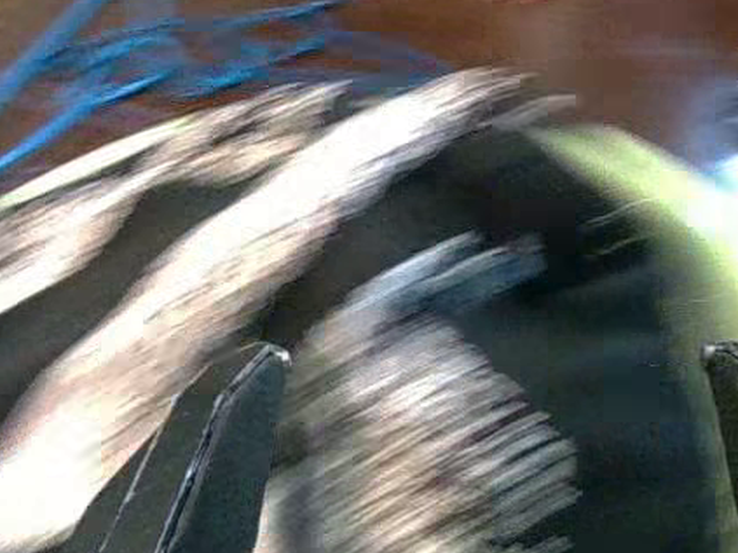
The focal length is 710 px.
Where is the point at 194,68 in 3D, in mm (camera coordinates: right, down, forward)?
(-124, -149, 533)

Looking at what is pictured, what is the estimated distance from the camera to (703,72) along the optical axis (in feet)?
1.368

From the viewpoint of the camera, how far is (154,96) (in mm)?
517

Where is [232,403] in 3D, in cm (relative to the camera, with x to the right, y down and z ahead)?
(-1.7, 1.6, 9.3)

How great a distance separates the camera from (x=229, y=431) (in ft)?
0.296

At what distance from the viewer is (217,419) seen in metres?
0.089

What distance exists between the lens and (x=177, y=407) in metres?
0.089

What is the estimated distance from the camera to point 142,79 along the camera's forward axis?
535mm

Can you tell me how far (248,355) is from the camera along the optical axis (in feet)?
0.349

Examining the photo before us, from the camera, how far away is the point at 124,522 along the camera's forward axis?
7.4 cm

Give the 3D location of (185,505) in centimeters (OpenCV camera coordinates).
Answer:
(-1.9, 2.4, 7.6)

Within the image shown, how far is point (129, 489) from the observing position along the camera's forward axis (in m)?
0.078
